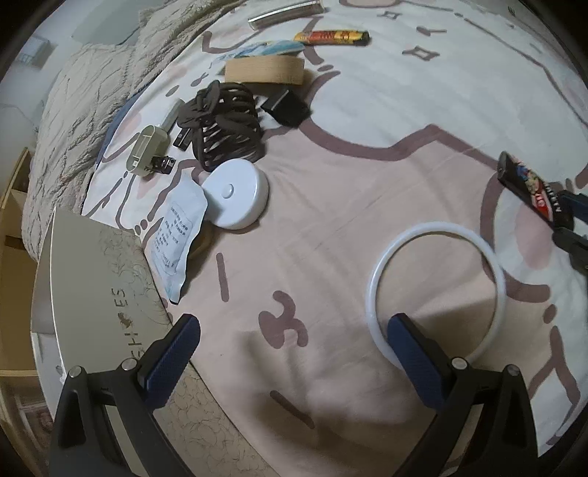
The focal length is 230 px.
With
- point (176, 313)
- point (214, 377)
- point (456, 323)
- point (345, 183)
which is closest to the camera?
point (456, 323)

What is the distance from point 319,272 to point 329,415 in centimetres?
9.0

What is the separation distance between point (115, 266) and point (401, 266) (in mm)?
222

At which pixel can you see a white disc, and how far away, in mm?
[239,194], 146 mm

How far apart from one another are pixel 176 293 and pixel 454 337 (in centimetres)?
19.7

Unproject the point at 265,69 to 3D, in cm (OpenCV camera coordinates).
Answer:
(-2.1, -14.2, 13.3)

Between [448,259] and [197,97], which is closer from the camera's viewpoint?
[448,259]

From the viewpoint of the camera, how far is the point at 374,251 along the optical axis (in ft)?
0.384

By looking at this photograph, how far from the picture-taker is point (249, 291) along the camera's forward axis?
0.145 metres

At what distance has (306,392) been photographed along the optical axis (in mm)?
119

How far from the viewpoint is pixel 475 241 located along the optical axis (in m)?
0.094

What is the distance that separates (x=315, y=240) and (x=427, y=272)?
0.066 m

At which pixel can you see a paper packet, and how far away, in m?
[176, 235], 0.160 m

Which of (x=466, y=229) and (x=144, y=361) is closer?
(x=144, y=361)

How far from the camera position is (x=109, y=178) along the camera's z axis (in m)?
0.270

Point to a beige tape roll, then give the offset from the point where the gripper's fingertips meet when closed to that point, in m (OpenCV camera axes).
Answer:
(265, 72), offset (-0.021, -0.175, 0.003)

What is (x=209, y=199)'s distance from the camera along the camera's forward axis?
6.11 inches

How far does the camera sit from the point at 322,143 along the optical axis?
0.456 ft

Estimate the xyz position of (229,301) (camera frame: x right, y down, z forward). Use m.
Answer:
(-0.043, 0.034, 0.150)

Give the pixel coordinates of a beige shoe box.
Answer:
(92, 278)

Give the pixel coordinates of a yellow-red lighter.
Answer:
(330, 37)

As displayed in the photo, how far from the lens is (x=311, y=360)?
0.122 meters

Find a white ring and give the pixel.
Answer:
(371, 289)
